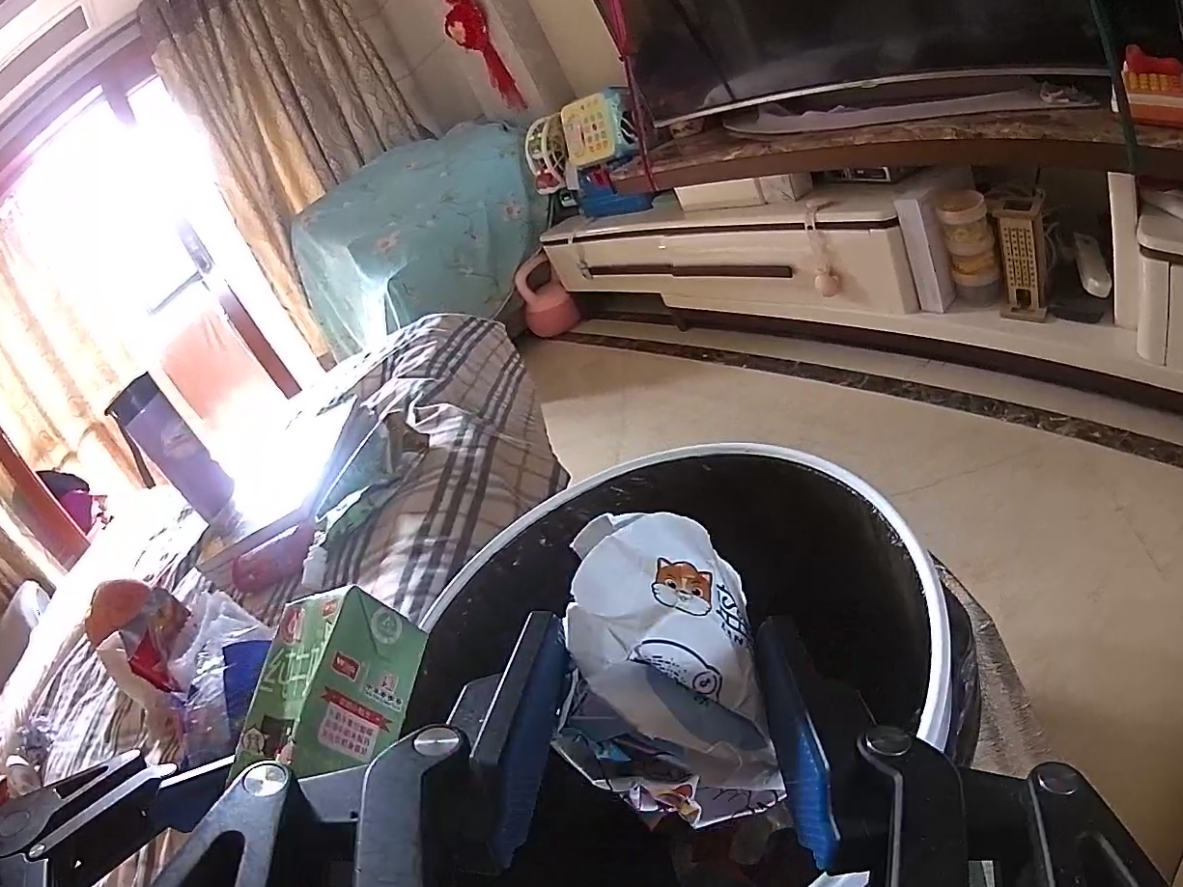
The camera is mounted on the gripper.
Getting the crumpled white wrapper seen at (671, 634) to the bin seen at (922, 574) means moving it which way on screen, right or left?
Right
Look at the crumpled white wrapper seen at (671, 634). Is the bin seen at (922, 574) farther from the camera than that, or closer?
Farther
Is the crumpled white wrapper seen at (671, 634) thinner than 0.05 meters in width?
Yes
